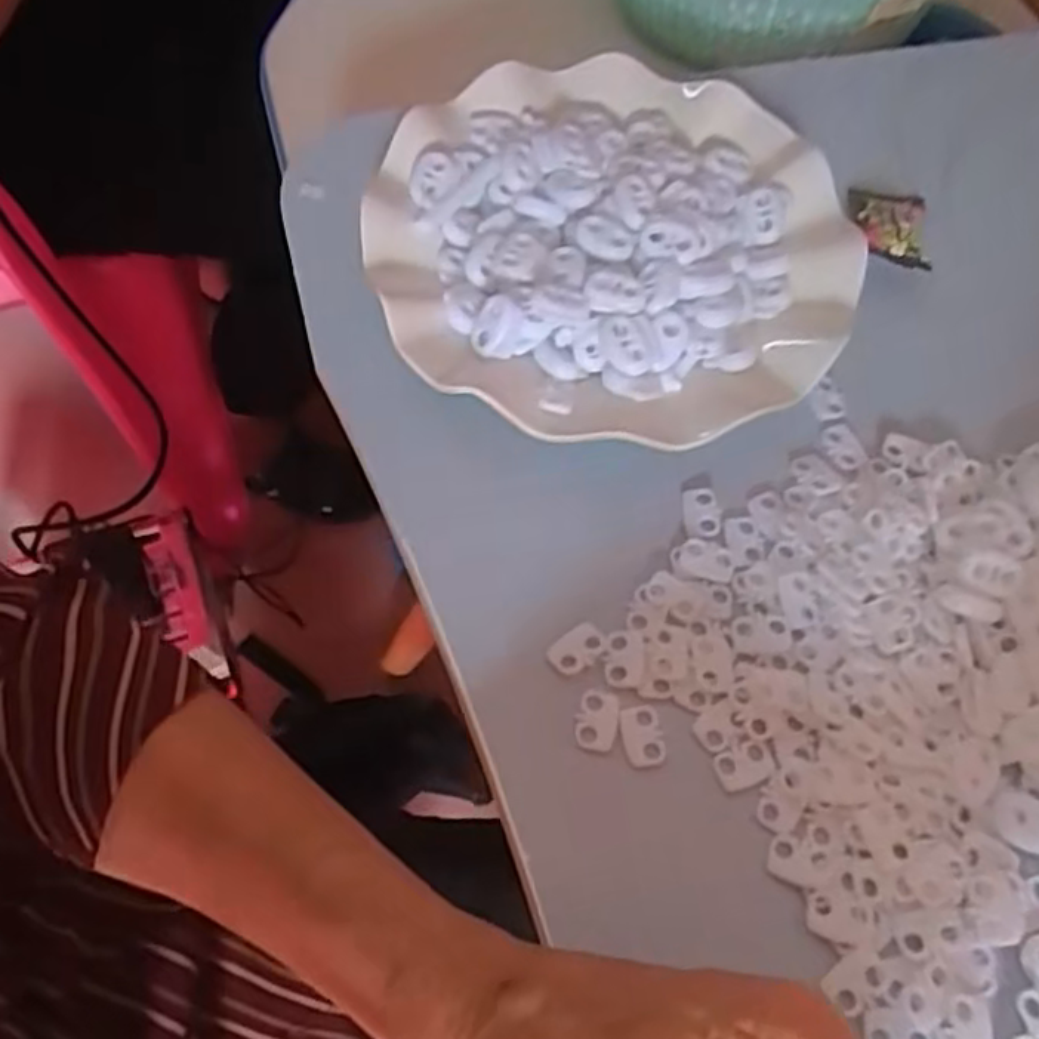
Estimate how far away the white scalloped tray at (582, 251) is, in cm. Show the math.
Opposite edges: (362, 251), (868, 251)
True span ≈ 19.0 cm
Apparent span = 868 - 362 = 506 px
Focal length ≈ 940 px
Depth = focal length * true span / apparent span = 940 * 19.0 / 506 = 35.3 cm
